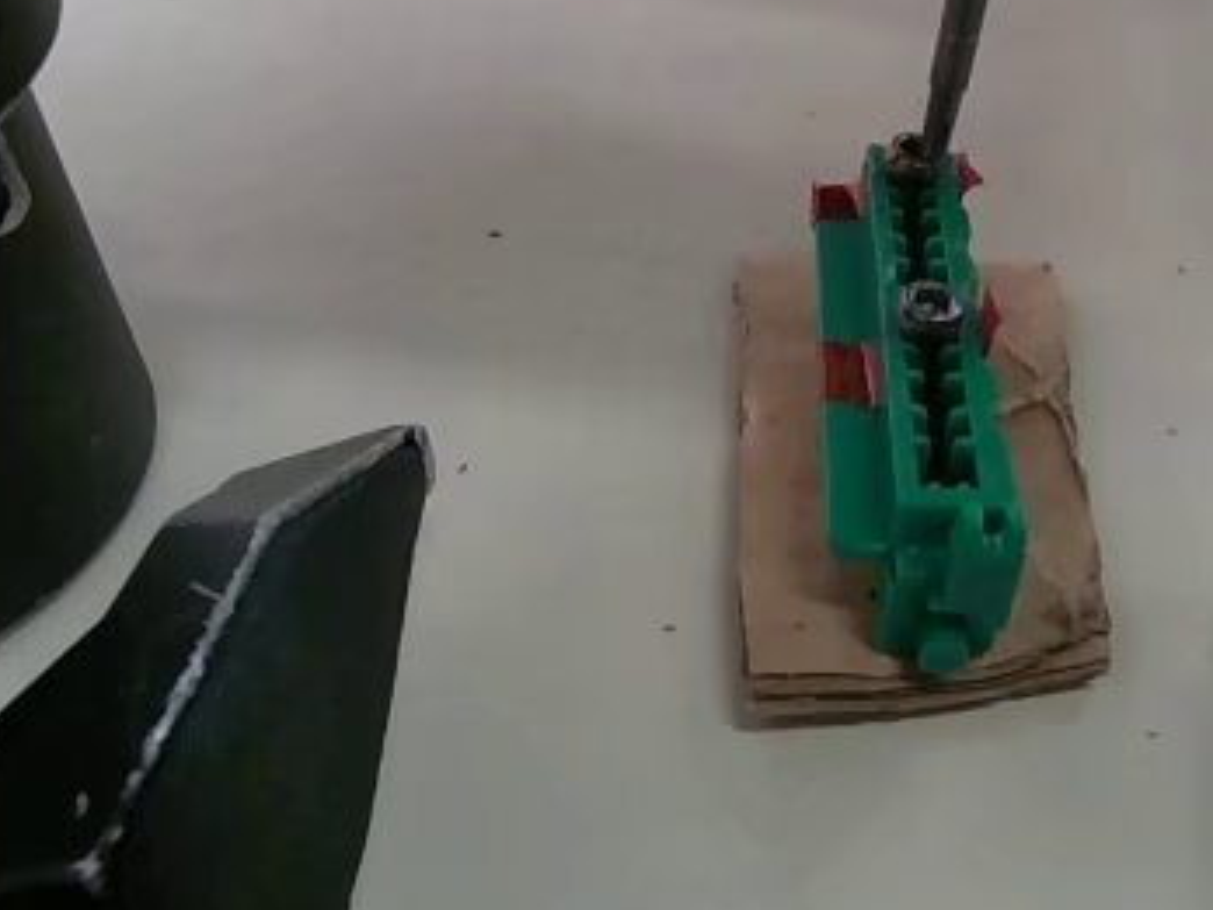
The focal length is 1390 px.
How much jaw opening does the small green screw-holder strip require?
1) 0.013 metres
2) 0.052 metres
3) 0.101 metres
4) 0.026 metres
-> 1
